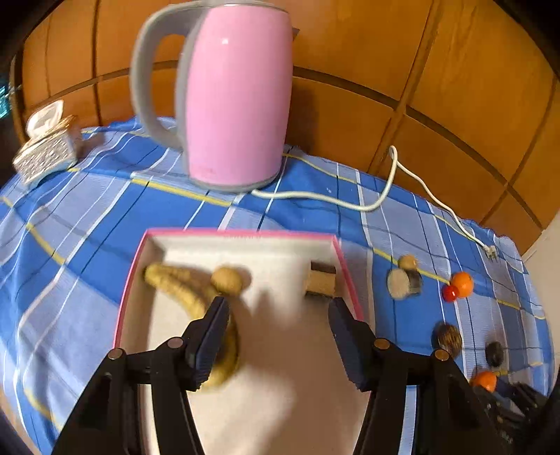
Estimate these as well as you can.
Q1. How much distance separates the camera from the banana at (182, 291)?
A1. Maybe 149mm.

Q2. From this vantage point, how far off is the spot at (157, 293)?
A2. I'd estimate 166mm.

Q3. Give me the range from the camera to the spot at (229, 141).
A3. Looks like 213mm.

